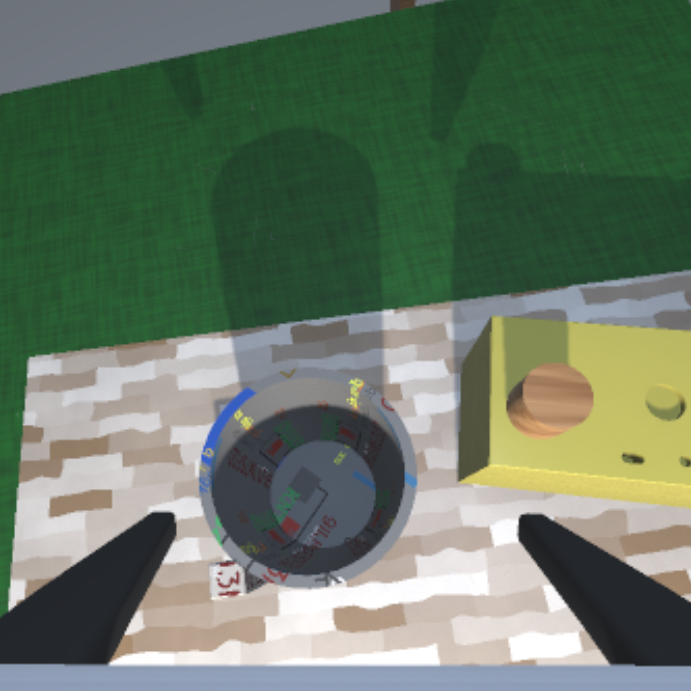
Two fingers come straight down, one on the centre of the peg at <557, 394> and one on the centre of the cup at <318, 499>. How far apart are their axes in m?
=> 0.107
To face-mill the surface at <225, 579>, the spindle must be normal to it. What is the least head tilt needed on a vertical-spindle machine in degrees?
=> 0
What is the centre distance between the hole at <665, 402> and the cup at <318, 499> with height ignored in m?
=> 0.161
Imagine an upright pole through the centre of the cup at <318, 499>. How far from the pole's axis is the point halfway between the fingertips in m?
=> 0.027
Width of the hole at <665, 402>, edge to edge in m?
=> 0.017
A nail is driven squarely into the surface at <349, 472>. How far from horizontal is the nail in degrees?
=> 90
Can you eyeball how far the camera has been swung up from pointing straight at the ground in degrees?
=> 22
